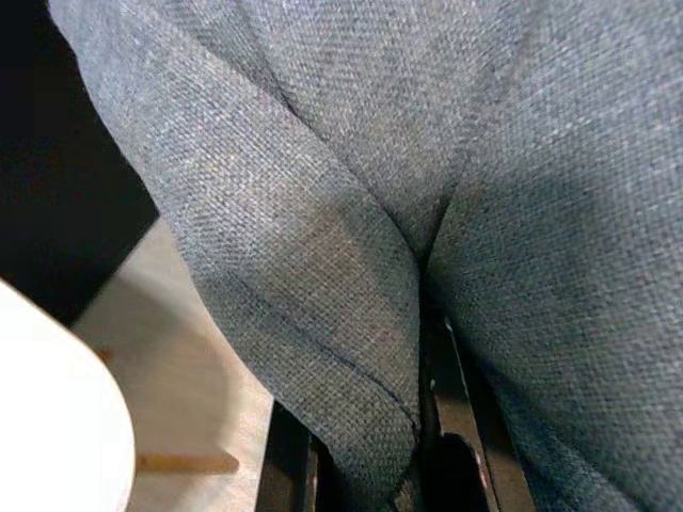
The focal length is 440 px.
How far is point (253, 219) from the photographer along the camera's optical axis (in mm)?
64

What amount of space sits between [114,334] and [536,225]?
928mm

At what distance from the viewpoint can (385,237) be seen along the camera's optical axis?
7.2cm

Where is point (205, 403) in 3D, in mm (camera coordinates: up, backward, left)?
(-272, -786, 259)

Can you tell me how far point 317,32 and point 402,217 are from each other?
34 mm

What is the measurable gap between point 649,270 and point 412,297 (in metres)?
0.034

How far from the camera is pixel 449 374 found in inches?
2.80

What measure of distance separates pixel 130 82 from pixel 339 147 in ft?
0.130

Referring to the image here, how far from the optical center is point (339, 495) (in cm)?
6.3

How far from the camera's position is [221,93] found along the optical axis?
69 mm

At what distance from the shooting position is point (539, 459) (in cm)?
7.2

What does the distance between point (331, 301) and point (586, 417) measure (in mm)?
40

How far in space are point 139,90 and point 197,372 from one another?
0.816 meters

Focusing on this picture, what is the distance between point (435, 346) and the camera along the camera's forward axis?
7.6 cm

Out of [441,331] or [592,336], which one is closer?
[592,336]

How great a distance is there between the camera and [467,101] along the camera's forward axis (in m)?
0.067

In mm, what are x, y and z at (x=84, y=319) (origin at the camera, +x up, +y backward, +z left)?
(-128, -851, 521)

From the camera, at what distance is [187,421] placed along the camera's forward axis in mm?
772

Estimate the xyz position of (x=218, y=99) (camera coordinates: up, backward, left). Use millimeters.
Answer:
(25, -69, 21)
